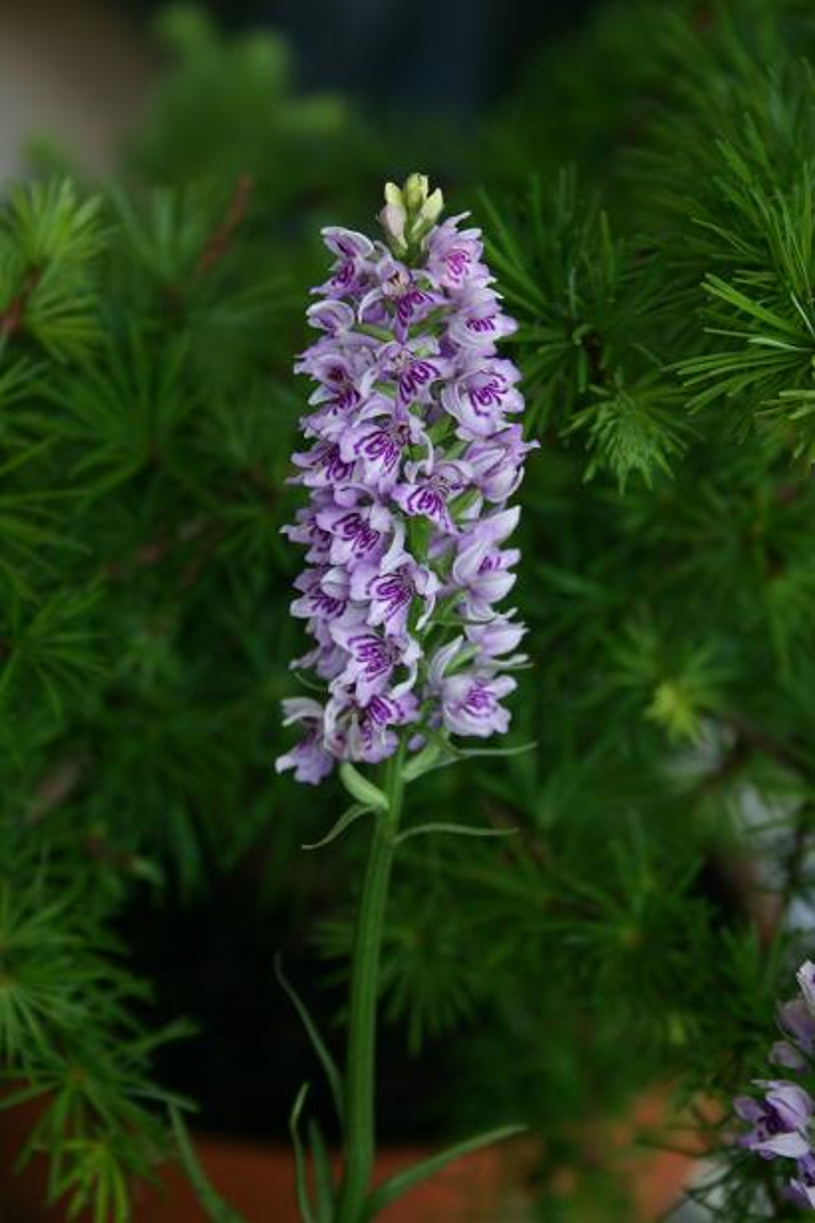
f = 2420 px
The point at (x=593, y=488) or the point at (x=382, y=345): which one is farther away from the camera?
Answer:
the point at (x=593, y=488)
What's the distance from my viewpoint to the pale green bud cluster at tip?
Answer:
about 46.0 centimetres
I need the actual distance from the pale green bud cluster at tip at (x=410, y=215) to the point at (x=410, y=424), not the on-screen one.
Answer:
about 4.3 centimetres
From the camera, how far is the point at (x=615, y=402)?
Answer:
about 48.7 centimetres
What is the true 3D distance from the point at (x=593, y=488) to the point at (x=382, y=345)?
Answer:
about 16.4 centimetres
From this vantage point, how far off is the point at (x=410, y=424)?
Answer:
about 44.7 centimetres
